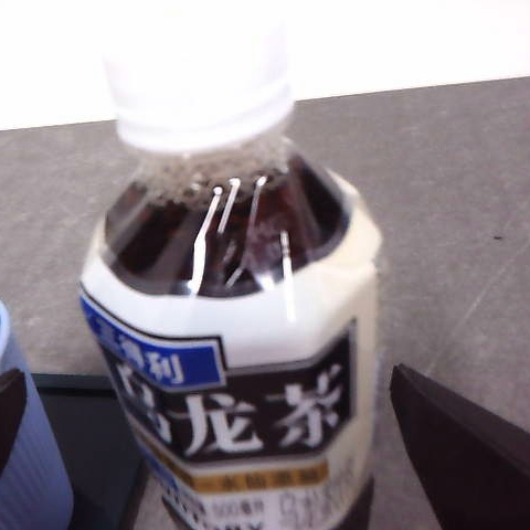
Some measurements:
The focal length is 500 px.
From the wrist camera view, how far is the bottle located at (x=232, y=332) from the fingertips, in inches? Answer: 2
